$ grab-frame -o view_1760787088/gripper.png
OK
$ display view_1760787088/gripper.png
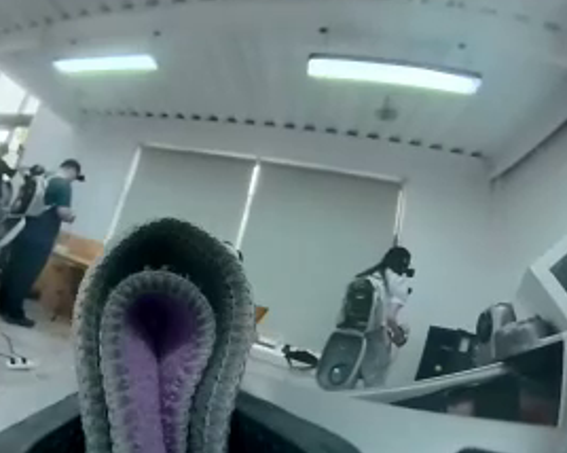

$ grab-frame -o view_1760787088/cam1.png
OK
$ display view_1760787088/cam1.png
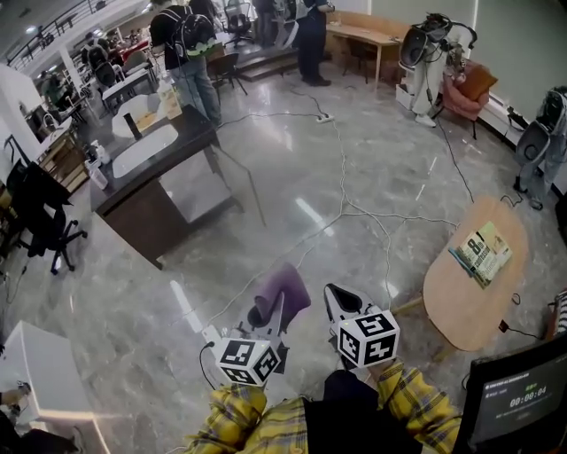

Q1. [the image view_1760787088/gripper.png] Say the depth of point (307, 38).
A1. Maybe 241 cm.

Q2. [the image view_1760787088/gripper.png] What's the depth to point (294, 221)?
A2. Approximately 399 cm.

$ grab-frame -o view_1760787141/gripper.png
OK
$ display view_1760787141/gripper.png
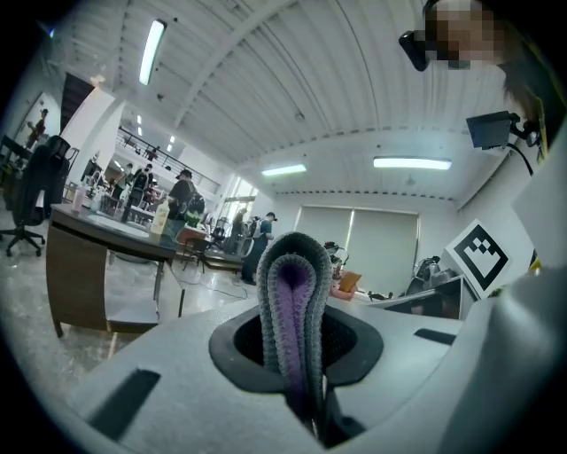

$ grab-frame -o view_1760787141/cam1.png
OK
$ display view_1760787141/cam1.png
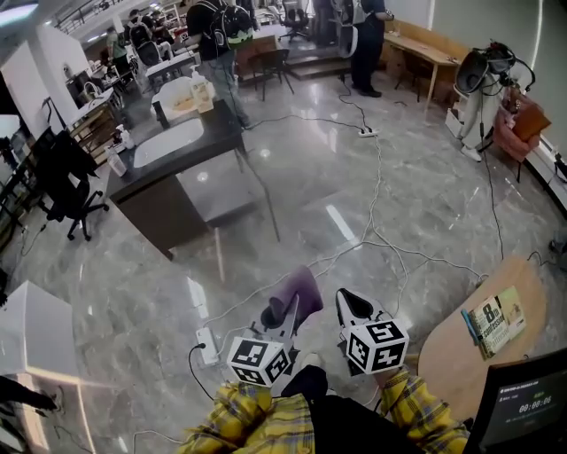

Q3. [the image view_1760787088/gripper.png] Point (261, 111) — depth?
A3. Roughly 367 cm from the viewpoint.

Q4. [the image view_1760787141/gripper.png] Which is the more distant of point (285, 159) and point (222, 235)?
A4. The farther one is point (222, 235).

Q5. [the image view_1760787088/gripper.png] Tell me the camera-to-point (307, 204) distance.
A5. Roughly 400 cm.

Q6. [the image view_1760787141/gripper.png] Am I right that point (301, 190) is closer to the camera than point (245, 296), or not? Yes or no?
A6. no

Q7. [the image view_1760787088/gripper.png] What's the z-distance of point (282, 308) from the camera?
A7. Depth: 386 cm.

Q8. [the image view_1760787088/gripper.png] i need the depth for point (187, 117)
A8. It's roughly 405 cm from the lens.

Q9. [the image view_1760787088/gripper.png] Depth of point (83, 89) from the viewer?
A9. Around 353 cm.

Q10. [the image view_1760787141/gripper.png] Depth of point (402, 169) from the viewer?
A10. Somewhere near 201 cm.

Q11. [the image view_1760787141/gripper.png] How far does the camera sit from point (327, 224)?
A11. Roughly 395 cm.

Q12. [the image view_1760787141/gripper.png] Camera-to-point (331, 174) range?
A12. The camera is 304 cm from point (331, 174).

